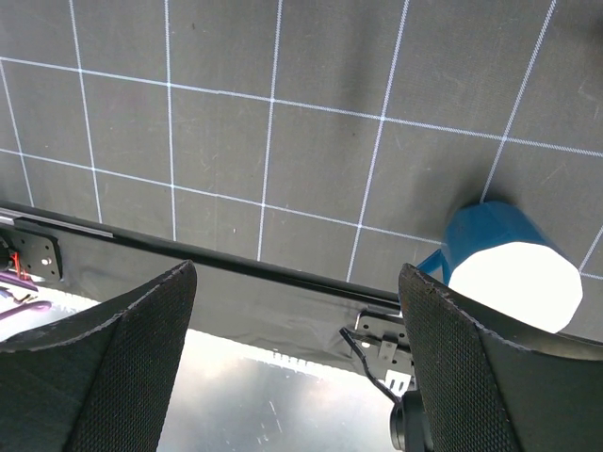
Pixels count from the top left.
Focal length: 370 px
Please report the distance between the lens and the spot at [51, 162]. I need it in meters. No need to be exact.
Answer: Approximately 0.44 meters.
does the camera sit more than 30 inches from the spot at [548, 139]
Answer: nope
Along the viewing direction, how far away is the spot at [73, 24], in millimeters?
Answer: Roughly 365 millimeters.
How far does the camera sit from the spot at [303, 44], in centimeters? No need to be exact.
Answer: 32 centimeters from the camera.
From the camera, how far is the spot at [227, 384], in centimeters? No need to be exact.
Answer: It's roughly 52 centimeters from the lens.
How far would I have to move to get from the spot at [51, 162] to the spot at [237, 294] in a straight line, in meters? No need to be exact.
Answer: Around 0.28 meters.
